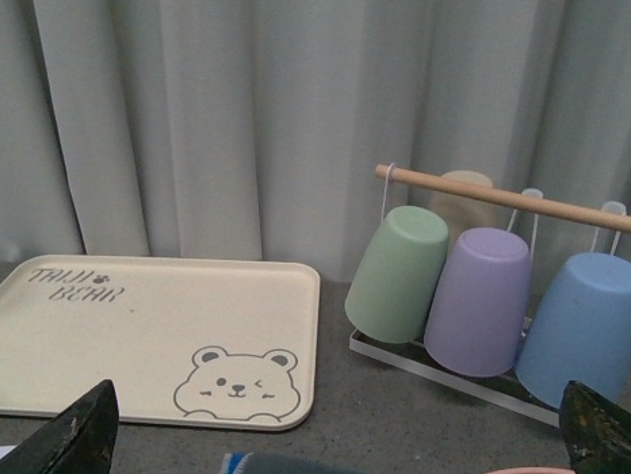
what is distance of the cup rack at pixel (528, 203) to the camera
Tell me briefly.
49.3 centimeters, roughly.
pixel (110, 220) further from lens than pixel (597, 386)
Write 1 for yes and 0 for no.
1
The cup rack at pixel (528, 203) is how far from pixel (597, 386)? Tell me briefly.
Close to 16.8 centimeters.
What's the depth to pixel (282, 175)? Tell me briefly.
63.6 centimeters from the camera.
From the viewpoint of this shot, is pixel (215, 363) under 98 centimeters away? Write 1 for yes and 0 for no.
1
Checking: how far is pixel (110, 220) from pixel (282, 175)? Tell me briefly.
~21.9 centimeters
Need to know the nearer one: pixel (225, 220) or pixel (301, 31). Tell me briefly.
Pixel (301, 31) is the nearer one.
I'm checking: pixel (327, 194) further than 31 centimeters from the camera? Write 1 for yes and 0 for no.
1
